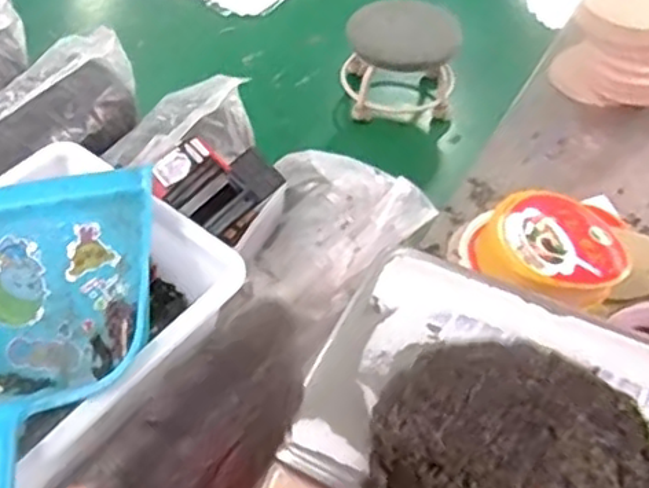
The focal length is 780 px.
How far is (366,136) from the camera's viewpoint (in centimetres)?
217.2

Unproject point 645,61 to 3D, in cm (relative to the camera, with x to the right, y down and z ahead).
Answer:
(44.5, -26.2, 119.5)

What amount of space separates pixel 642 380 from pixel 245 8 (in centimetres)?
201.9

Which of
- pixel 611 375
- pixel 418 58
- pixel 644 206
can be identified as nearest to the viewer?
pixel 611 375

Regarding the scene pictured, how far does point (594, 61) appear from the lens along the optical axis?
1227 millimetres

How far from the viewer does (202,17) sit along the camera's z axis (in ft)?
7.81

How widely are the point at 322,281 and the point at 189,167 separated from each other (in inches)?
7.29

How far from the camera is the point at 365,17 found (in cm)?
200.1

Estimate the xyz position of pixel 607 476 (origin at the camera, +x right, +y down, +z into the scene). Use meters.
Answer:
(0.183, 0.153, 0.570)

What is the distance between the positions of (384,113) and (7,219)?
5.210 ft

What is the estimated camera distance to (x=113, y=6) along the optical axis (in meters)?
2.45

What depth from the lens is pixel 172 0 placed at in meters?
2.45

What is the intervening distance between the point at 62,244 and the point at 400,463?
353mm

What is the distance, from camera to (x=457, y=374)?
602 millimetres

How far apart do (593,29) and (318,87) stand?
3.577ft

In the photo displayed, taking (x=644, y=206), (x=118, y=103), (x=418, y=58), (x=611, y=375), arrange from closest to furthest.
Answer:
(x=611, y=375)
(x=118, y=103)
(x=644, y=206)
(x=418, y=58)

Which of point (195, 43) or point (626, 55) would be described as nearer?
point (626, 55)

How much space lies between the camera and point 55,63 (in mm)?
1008

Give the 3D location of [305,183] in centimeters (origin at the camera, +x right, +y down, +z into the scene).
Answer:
(-2.4, -7.0, 90.6)

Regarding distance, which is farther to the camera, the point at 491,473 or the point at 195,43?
the point at 195,43

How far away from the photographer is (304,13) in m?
2.39

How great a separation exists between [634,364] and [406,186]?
342mm
